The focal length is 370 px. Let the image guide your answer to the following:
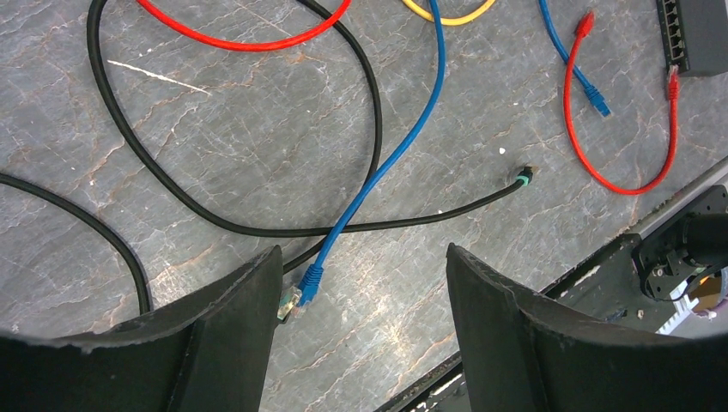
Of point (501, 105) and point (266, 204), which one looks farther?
point (501, 105)

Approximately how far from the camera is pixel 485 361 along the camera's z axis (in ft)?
0.331

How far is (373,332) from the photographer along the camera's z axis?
318 mm

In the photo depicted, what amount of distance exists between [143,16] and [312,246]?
0.696 ft

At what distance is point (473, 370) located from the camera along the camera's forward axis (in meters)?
0.112

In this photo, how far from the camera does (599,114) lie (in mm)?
435

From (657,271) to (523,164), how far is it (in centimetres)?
21.6

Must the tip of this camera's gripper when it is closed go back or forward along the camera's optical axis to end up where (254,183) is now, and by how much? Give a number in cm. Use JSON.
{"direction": "forward", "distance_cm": 14.2}

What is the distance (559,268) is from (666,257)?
152 mm

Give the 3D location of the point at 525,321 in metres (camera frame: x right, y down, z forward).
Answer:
(0.032, 0.024, 0.077)

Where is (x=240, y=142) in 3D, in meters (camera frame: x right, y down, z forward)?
(-0.101, -0.051, 0.289)

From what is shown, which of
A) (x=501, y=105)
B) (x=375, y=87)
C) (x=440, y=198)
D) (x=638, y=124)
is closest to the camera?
(x=375, y=87)

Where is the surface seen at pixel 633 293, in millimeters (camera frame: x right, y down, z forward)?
(309, 101, 432)

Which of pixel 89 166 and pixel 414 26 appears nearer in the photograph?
pixel 89 166

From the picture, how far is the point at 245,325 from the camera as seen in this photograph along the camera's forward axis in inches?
4.01

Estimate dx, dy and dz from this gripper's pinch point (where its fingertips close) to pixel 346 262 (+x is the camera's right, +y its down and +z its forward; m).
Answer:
(-0.018, 0.028, 0.164)

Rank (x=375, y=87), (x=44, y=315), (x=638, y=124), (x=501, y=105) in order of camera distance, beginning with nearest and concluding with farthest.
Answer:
(x=44, y=315)
(x=375, y=87)
(x=501, y=105)
(x=638, y=124)

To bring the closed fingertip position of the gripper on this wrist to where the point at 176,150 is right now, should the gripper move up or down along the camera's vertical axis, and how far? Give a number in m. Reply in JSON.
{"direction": "up", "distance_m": 0.060}

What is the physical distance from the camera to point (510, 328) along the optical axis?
8.3cm

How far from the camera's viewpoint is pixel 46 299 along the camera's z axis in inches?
9.43

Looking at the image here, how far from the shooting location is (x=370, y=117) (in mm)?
330

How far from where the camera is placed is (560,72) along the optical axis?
0.416 meters

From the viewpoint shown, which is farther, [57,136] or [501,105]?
[501,105]

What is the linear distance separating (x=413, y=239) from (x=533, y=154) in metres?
0.168

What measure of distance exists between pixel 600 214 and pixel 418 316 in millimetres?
256

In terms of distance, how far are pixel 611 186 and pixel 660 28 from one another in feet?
0.794

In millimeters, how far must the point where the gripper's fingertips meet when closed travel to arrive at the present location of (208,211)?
172
